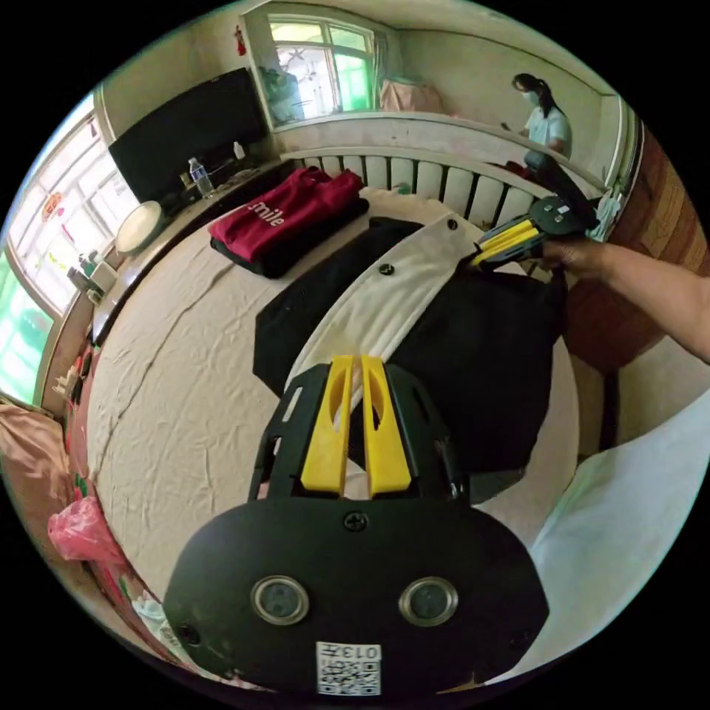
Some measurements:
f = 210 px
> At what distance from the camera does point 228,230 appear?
It's roughly 35.2 centimetres from the lens.
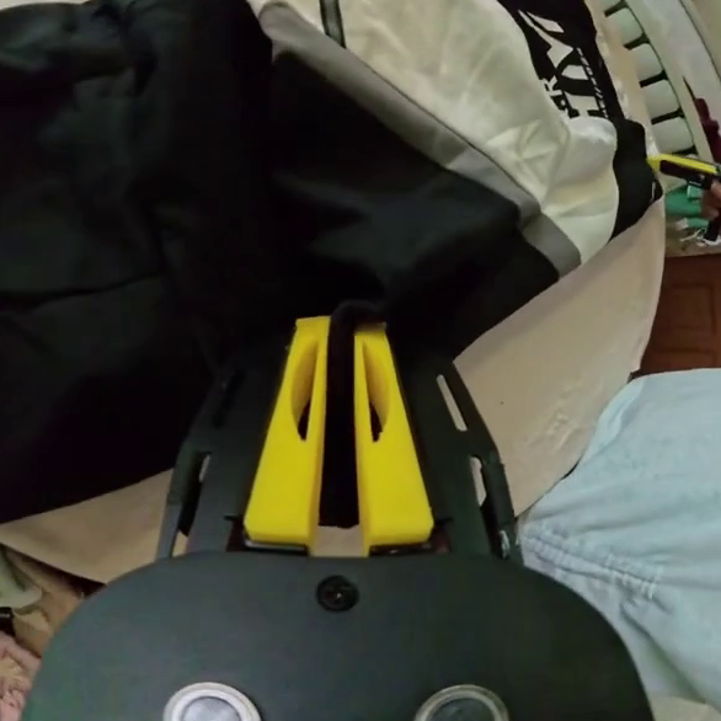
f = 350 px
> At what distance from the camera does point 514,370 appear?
It's roughly 26.4 centimetres from the lens.
